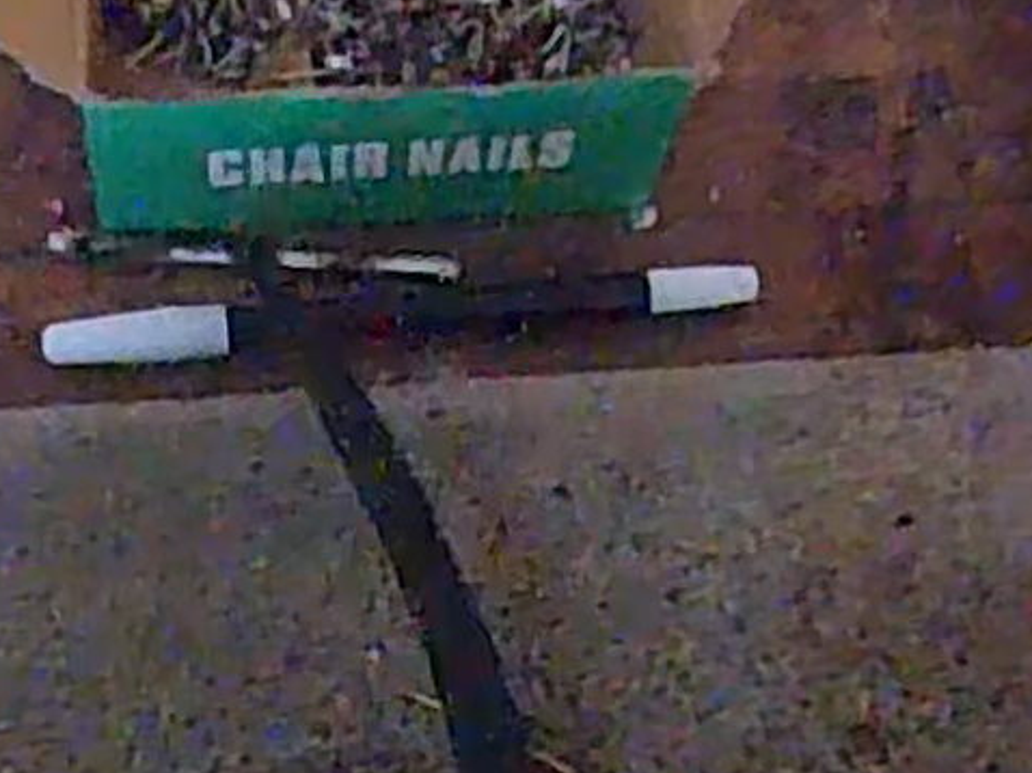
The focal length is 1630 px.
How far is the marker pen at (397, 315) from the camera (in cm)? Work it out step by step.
Opposite edges: (37, 347), (761, 279)
Actual span across the line of sight ≈ 14.7 cm
Apparent span = √((761 − 37)² + (347 − 279)²) = 727 px
Distance from the camera = focal length × actual span ÷ apparent span = 1630 × 14.7 ÷ 727 = 33.0 cm
